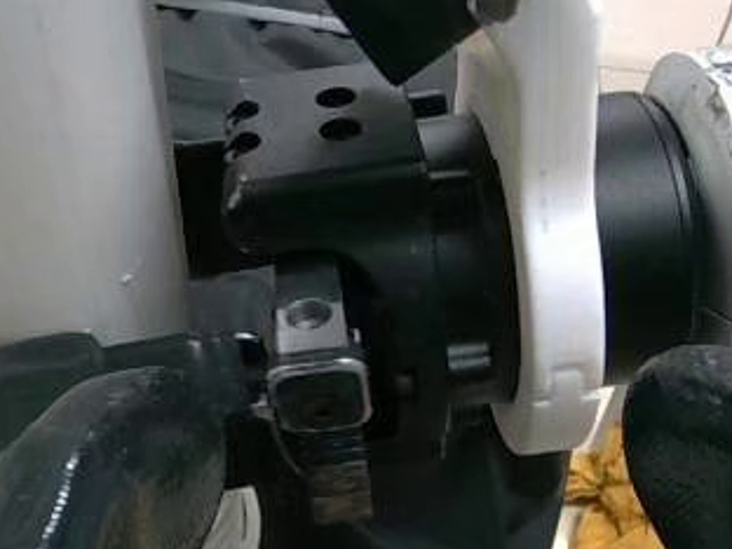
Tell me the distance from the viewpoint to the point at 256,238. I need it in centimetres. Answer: Somewhere near 13.4 centimetres.
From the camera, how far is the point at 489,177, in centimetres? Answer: I'd say 13.3 centimetres.
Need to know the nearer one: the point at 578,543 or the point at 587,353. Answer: The point at 587,353 is nearer the lens.
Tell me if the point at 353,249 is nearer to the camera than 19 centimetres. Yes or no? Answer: yes
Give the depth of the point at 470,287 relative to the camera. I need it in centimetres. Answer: Roughly 13.3 centimetres from the viewpoint.
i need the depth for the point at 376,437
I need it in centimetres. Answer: 14.1 centimetres.
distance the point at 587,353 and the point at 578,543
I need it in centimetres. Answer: That's roughly 83.3 centimetres.
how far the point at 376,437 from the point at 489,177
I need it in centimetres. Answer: Estimated: 4.2 centimetres.
